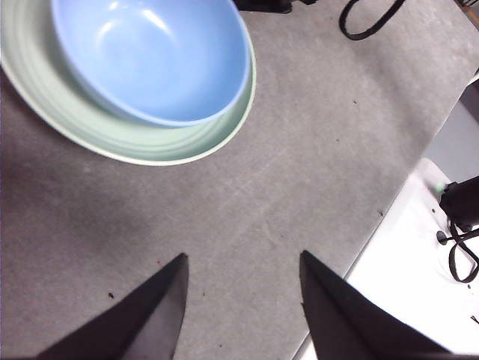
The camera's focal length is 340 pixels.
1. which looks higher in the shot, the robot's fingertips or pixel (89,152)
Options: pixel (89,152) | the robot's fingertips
pixel (89,152)
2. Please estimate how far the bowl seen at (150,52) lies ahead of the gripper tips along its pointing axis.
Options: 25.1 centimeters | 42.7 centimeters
25.1 centimeters
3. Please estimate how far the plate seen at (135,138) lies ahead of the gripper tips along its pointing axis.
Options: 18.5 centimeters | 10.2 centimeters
18.5 centimeters
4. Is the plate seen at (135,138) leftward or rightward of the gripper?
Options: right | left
left
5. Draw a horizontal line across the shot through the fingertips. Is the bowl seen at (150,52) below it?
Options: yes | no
no
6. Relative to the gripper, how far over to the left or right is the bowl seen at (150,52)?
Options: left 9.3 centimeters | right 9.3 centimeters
left 9.3 centimeters
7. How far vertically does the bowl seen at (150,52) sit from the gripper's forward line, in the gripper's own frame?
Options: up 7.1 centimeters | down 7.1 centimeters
up 7.1 centimeters
